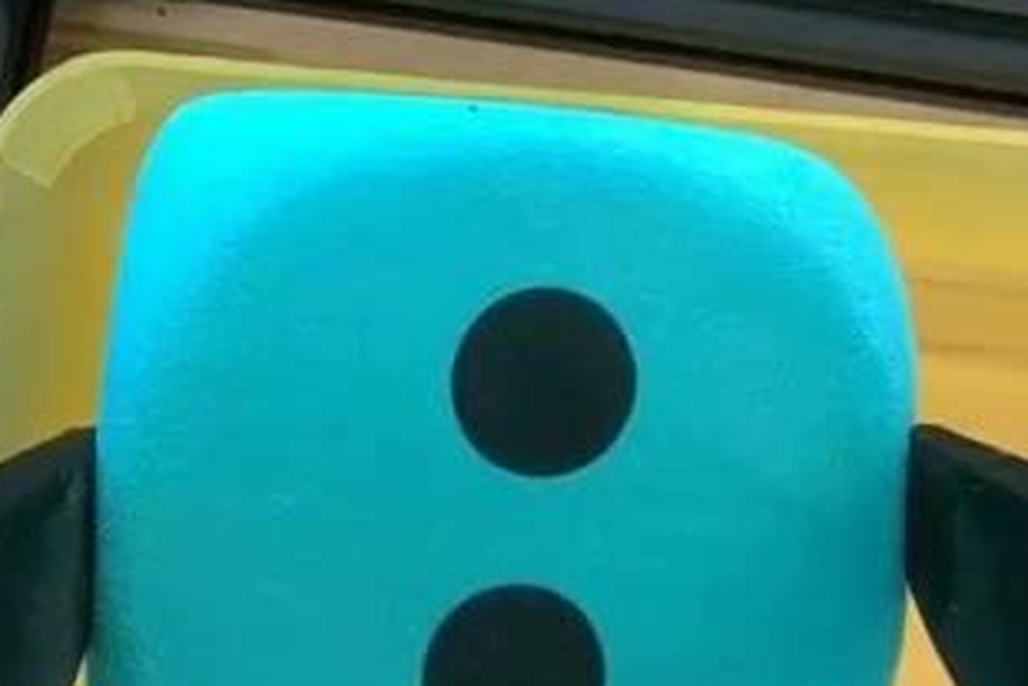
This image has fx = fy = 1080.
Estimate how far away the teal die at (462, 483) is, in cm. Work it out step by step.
Real size ≈ 7.4 cm
Edges: (96, 473), (905, 496)
Size in pixels = √((905 - 96)² + (496 - 473)²) = 809 px
Depth = focal length · real size / size in pixels = 1080 · 7.4 / 809 = 9.9 cm
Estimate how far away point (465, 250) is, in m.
0.096
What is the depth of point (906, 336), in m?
0.102
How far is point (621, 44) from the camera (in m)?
0.209
